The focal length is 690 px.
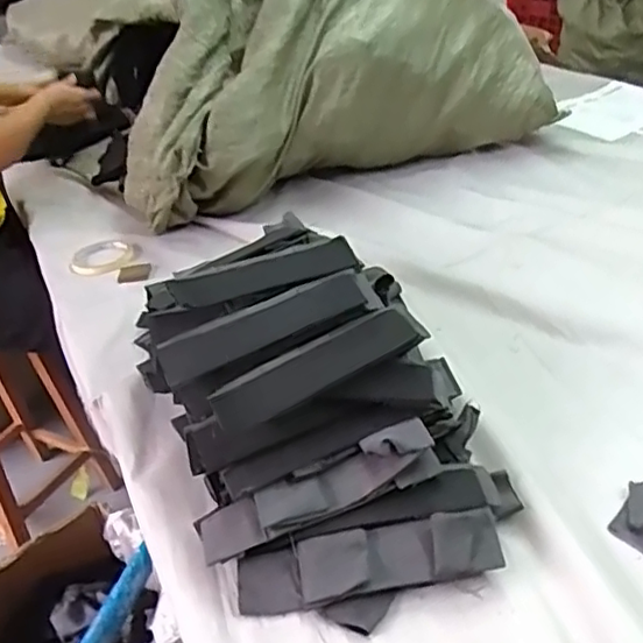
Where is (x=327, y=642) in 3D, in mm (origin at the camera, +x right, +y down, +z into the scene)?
(5, 226, 495)

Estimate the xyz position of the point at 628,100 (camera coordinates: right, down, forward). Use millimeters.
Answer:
(624, -449, 1377)

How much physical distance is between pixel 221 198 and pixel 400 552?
67.6cm

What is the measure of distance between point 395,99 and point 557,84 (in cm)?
53.7

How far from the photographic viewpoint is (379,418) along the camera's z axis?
57.5 centimetres

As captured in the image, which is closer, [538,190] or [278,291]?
[278,291]

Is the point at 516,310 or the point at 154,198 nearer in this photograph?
the point at 516,310

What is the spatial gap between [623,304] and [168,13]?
3.496ft

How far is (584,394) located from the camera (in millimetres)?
671

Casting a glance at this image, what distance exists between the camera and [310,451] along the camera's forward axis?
0.567 meters

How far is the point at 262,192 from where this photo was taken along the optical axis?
1.082 m

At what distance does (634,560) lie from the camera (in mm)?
525

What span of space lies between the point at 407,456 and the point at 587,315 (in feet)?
1.187

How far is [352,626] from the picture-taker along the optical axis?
0.502m

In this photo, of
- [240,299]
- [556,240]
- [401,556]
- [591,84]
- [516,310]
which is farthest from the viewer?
[591,84]

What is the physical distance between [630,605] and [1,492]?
4.382 ft

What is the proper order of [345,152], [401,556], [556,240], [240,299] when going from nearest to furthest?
[401,556] → [240,299] → [556,240] → [345,152]

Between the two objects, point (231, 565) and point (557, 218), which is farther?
point (557, 218)

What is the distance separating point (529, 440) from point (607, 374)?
13.9 cm

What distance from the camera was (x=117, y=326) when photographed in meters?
0.903

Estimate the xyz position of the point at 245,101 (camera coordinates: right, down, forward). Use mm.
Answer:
(-112, -322, 993)

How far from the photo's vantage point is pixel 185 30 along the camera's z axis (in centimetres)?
104.5

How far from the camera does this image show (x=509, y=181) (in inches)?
42.84
